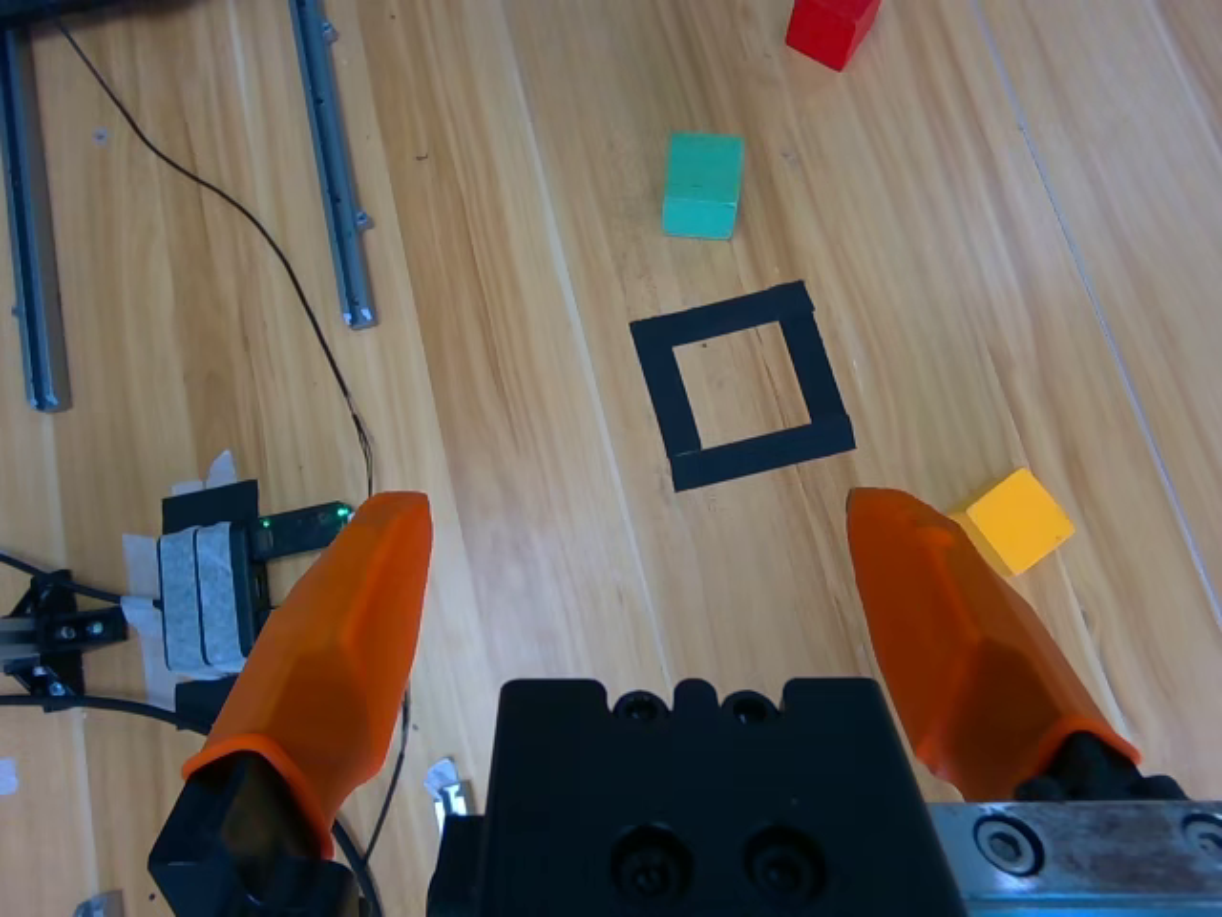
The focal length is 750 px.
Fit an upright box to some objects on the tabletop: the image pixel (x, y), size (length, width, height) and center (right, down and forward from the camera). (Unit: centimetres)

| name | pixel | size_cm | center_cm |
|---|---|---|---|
| green cube | [703, 180] | [4.5, 4.0, 4.0] | [5.1, -14.9, 42.3] |

